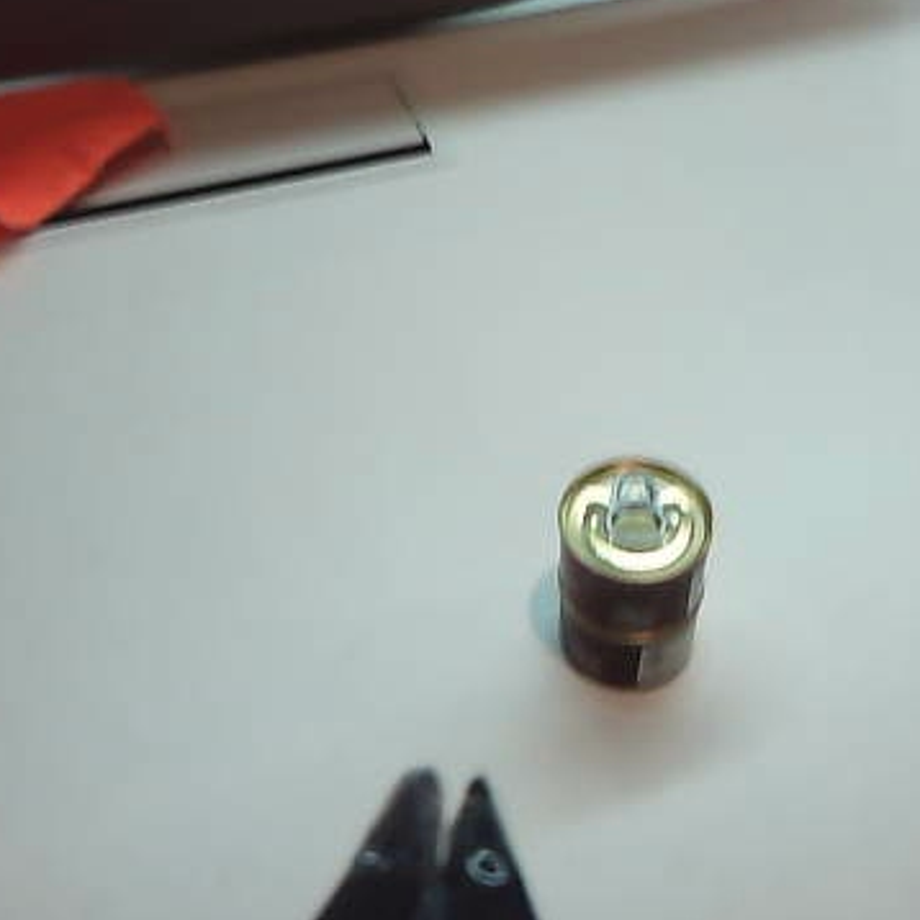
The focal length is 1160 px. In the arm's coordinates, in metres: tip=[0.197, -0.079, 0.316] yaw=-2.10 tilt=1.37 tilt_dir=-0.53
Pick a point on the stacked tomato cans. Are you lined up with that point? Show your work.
Stacked tomato cans: pixel (630, 574)
Where the gripper would land, going straight down: below the picture
Gap right in the picture ≈ 0.027 m
Gap up in the picture ≈ 0.203 m
Picture right, in the arm's axes = (cos(yaw), sin(yaw)) = (cos(-2.10), sin(-2.10)) = (-0.505, -0.863)
Picture up, in the arm's axes = (-sin(yaw), cos(yaw)) = (0.863, -0.505)
Move = gap right · picture right + gap up · picture up = 0.027 · (-0.505, -0.863) + 0.203 · (0.863, -0.505) = (0.162, -0.126) m
New position = tip + move = (0.197, -0.079) + (0.162, -0.126) = (0.359, -0.205) m
Distance to move = √(0.162² + (-0.126)²) = 0.205 m
Lined up (within 0.02 m)? 0.205 ≥ 0.02, so no
